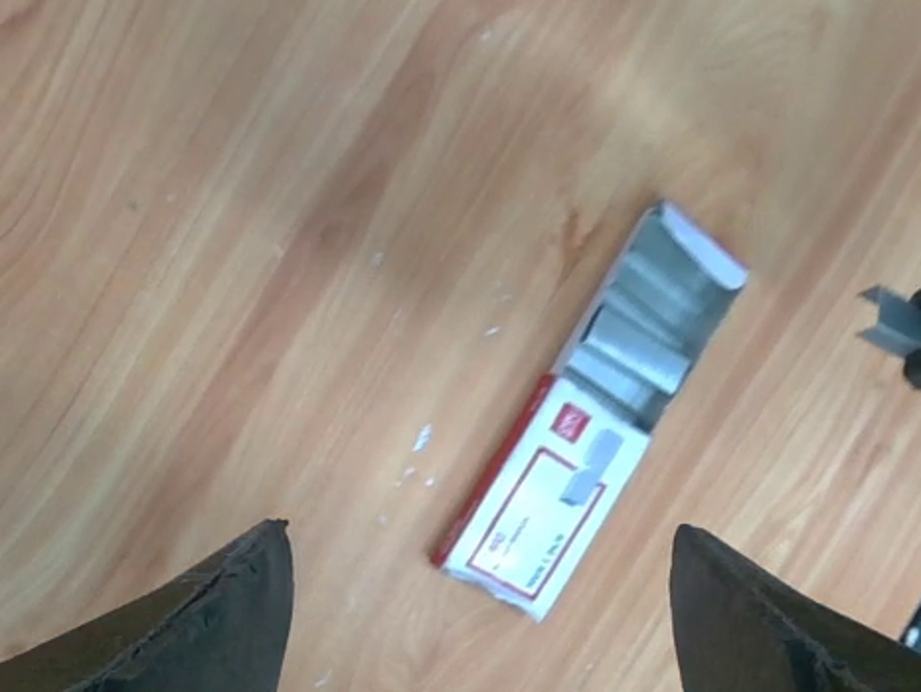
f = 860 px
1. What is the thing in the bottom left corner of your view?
It is one of the dark gripper's fingers.
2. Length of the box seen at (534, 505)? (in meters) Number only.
0.13
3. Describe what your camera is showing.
A small red and white box with an open, silvery-grey section lies on a wood-grain surface, with dark gripper fingers at the bottom and part of a dark object at the right edge.
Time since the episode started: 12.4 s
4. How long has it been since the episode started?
12.4 s
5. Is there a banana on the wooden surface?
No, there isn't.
